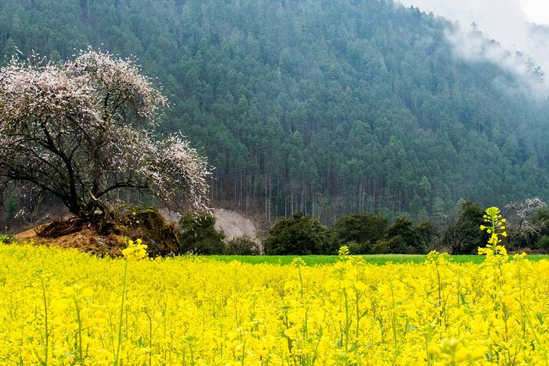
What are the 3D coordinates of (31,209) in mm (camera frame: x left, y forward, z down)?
(14163, 37227, 1465)

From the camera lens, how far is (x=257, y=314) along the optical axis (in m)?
4.31

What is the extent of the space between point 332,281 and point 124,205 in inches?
967

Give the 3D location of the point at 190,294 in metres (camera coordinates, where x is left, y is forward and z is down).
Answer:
(1.54, 11.68, 2.09)

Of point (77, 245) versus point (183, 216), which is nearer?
point (77, 245)

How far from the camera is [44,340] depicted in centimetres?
577

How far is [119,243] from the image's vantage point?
2330 cm

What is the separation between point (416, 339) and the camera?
3.28m

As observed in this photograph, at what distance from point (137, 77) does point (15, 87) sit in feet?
17.6

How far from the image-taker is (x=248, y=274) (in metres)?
15.2

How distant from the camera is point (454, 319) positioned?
3907 millimetres

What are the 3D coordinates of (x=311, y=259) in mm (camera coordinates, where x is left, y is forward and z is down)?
(-1618, 24698, 3116)

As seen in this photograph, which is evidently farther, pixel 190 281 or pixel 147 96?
pixel 147 96

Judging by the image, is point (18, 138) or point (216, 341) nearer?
point (216, 341)

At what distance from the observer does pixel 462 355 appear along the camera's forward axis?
1.58 meters

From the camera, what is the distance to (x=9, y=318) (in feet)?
24.1

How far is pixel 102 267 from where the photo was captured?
1565 centimetres

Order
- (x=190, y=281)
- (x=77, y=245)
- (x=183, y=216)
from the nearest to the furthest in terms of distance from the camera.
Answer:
(x=190, y=281)
(x=77, y=245)
(x=183, y=216)

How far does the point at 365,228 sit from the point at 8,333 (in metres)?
43.6

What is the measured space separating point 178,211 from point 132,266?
63.3 feet

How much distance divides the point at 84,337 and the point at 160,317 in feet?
10.4

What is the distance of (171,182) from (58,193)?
4.72 m

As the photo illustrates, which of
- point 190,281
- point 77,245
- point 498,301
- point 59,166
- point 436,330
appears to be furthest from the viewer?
point 59,166
